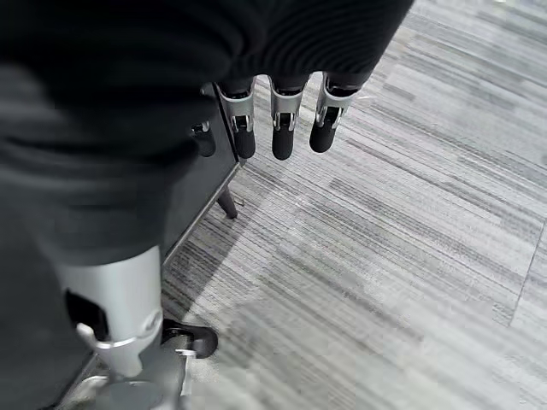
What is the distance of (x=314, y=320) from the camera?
21.57 inches

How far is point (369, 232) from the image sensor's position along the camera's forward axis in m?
0.594

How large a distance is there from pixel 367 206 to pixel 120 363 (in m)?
0.606

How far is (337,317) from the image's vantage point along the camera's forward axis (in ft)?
1.791

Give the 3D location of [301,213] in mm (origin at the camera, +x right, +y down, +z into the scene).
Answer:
(96, -12, 622)

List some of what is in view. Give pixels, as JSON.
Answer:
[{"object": "grey wood-grain plank floor", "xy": [409, 238]}]

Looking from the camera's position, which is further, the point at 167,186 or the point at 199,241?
the point at 199,241

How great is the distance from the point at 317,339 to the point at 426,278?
0.845 ft

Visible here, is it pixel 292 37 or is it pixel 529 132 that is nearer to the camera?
pixel 292 37

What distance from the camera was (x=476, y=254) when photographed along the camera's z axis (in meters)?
0.561

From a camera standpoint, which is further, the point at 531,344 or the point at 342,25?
the point at 531,344

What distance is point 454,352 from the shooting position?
1.672 ft

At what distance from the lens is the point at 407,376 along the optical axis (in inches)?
19.84

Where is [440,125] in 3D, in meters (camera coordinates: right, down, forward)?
(0.443, -0.227, 0.660)

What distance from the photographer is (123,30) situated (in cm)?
4.2

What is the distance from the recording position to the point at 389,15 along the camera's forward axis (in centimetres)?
6.5

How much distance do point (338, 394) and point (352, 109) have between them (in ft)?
2.120

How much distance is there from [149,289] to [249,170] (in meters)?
0.609
